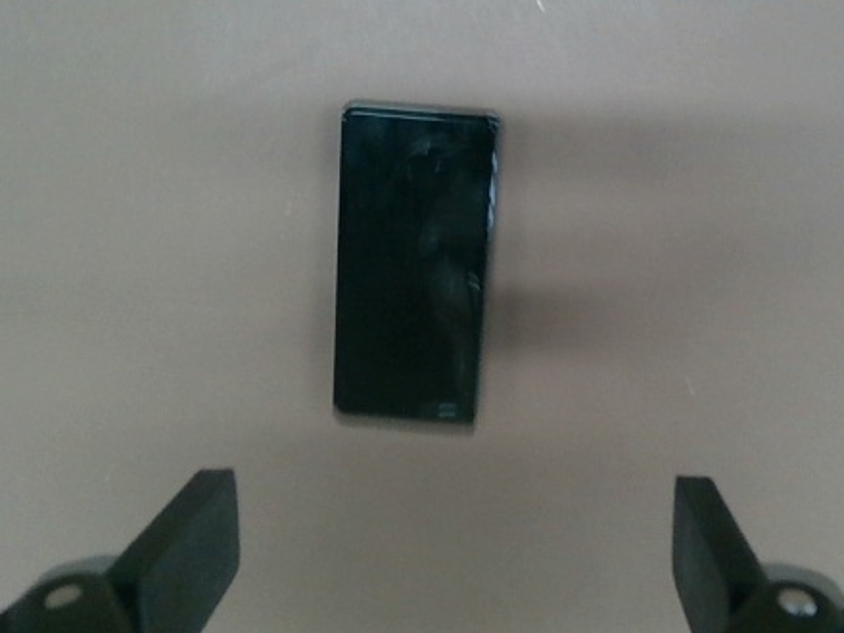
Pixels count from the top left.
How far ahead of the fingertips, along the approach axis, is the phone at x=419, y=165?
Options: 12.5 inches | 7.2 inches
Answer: 7.2 inches
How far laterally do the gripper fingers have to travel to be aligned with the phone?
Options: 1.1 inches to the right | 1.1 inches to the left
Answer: 1.1 inches to the left
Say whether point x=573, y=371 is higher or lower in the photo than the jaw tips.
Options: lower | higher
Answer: higher
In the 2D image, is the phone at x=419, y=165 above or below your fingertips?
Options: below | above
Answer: above
